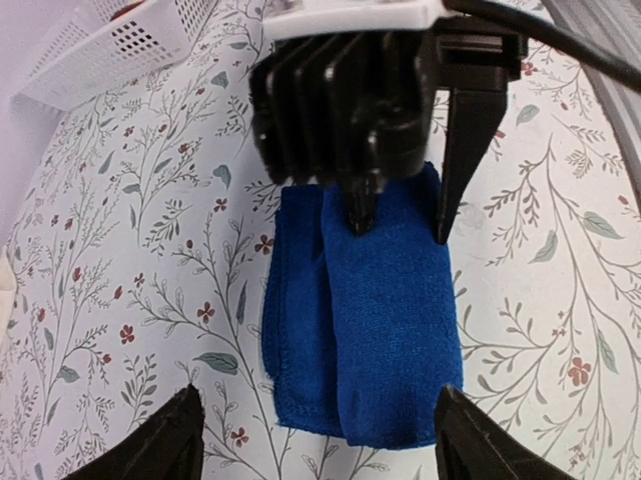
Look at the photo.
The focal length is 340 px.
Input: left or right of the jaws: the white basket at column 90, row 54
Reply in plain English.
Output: Pretty sure it's left.
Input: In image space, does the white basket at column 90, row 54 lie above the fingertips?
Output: Yes.
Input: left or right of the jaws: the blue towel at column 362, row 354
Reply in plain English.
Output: Pretty sure it's right.
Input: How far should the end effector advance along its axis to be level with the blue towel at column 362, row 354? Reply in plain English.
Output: Around 4.1 cm to go.
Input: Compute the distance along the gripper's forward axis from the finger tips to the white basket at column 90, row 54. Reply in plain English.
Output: 30.4 cm forward.
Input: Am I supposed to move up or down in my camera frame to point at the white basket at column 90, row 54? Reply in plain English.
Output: Camera frame says up.
